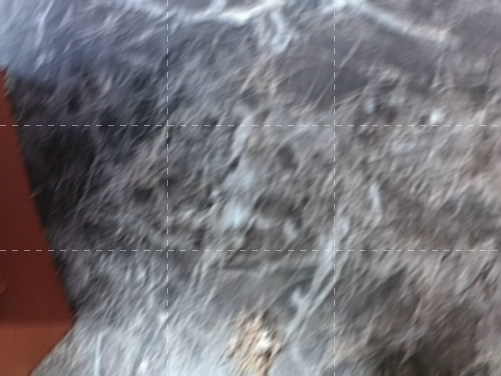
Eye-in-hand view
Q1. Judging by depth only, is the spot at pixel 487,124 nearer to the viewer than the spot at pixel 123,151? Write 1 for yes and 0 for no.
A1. 1

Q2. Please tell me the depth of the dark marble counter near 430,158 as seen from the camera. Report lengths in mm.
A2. 120mm

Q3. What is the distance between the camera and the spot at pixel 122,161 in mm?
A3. 192mm

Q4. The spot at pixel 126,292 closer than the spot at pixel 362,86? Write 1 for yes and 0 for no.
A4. 0

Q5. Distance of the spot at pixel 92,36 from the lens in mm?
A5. 231mm

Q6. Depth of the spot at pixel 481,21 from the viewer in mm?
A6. 117mm

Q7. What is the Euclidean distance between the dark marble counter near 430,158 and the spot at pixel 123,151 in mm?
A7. 135mm

